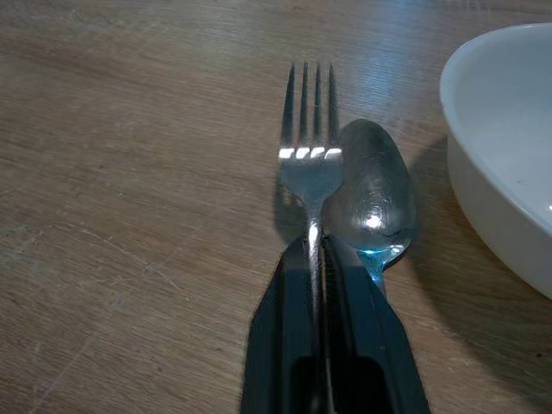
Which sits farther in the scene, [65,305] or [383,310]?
[65,305]

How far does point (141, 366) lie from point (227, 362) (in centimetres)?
2.6

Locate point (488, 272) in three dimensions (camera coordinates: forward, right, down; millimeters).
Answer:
(128, 77, 27)

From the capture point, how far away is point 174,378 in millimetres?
107

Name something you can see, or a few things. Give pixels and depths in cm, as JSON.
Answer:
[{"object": "spoon", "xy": [373, 191], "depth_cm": 13.3}, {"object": "metal fork", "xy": [311, 175], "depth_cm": 11.6}]

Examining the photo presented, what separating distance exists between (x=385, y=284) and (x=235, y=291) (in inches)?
2.06

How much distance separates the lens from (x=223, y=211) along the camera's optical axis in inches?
5.61

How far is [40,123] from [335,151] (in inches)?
5.67

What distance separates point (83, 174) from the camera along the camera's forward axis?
0.501 ft

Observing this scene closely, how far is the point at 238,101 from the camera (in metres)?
0.185

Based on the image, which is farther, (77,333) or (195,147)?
(195,147)

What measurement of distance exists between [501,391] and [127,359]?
11.5 centimetres

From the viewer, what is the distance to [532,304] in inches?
4.79

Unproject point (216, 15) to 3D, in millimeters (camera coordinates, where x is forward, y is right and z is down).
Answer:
(237, -40, -123)

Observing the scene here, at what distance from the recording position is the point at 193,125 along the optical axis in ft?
0.565

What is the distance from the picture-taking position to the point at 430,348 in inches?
4.47

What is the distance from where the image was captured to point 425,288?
12.5 centimetres

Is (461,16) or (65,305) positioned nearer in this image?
(65,305)
